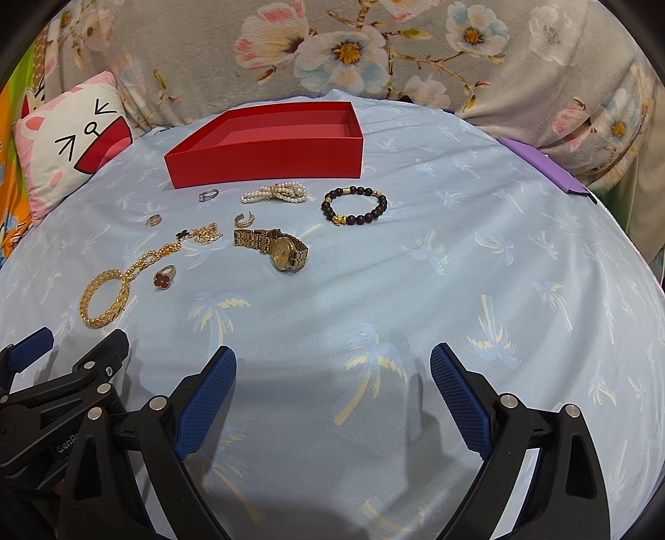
- Which one is farther, camera-wise: the spot at pixel (327, 212) or the spot at pixel (441, 180)? Reply in plain English.
- The spot at pixel (441, 180), it's more distant.
- Based on this photo, what's the distance between the spot at pixel (242, 364) and the spot at pixel (226, 320) (cm)? Reply in plain English.
- Best guess: 3.3 cm.
- So how far away from us is the spot at pixel (538, 186) in this picture (cm)? Reply in plain English.
- About 32.7 cm from the camera.
- Quick one: depth of the spot at pixel (242, 364) (cm)? Reply in plain English.
- That's 13.0 cm.
- I need the actual distance from the spot at pixel (327, 212) to the spot at pixel (441, 180), not the on-screen one. Answer in cm. Reply in plain English.
- Somewhere around 17.0 cm.
